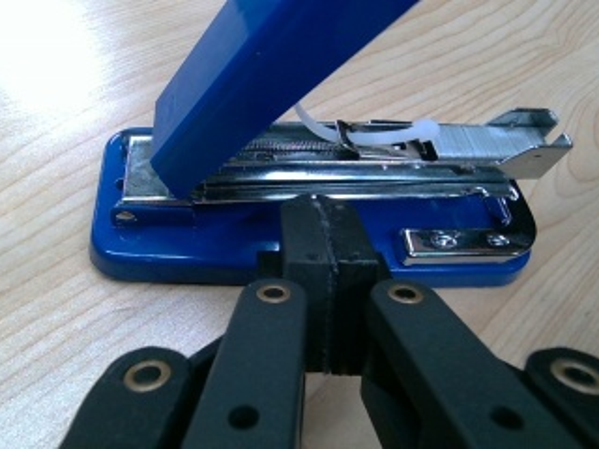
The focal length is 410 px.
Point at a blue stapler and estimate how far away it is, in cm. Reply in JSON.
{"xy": [203, 173], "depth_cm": 9.2}
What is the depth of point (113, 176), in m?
0.115
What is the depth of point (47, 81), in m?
0.148
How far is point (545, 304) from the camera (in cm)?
12.9
